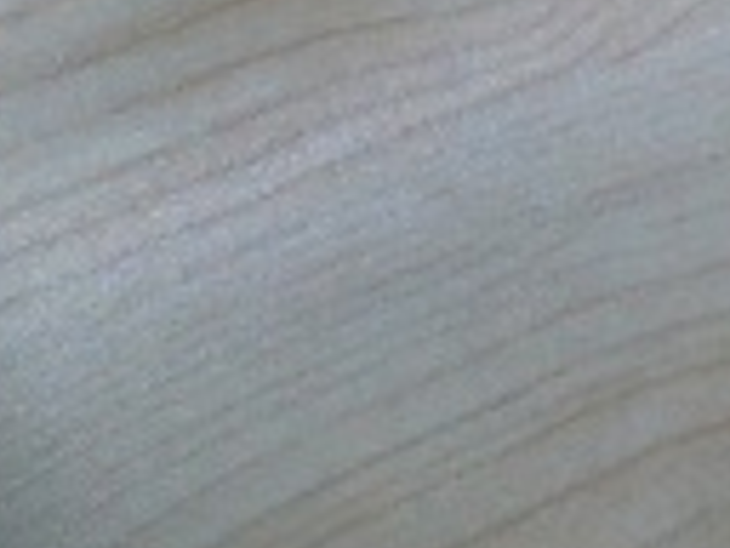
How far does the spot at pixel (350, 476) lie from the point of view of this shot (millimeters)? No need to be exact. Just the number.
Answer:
92
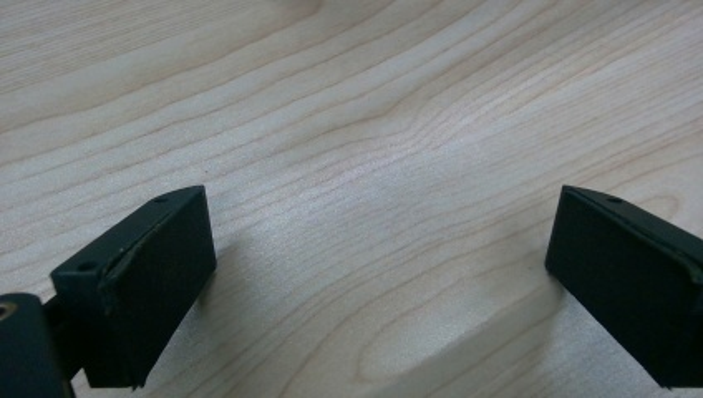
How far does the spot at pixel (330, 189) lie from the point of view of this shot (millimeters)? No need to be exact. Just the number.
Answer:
101
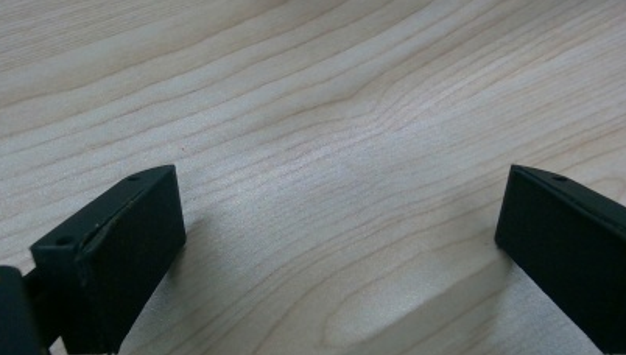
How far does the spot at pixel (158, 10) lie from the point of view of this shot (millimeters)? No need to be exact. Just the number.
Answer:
128
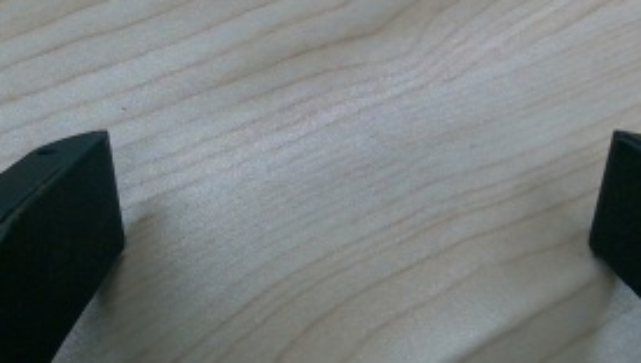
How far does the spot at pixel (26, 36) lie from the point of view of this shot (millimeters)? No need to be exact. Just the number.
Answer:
107
